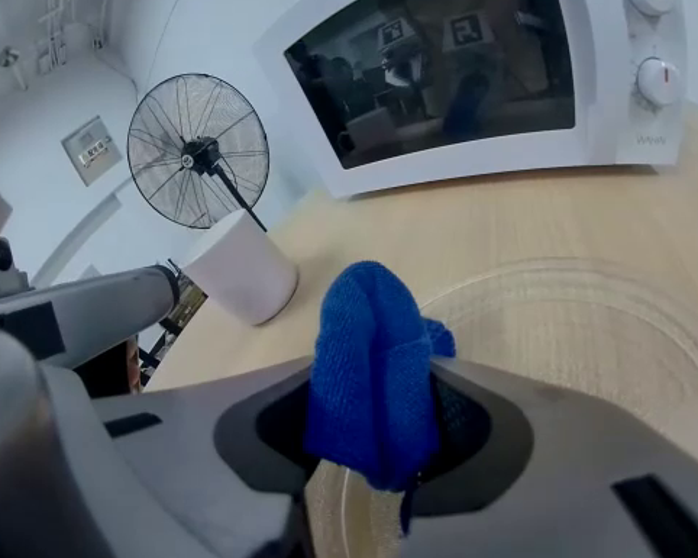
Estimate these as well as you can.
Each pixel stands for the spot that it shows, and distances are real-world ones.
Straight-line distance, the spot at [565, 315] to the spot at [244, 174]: 56.1 inches.
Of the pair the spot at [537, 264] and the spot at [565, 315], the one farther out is the spot at [537, 264].
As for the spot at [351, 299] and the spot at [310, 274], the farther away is the spot at [310, 274].
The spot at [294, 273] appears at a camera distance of 9.3 inches.
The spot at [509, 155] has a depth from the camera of 6.3 inches.
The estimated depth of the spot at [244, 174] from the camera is 44.8 inches.
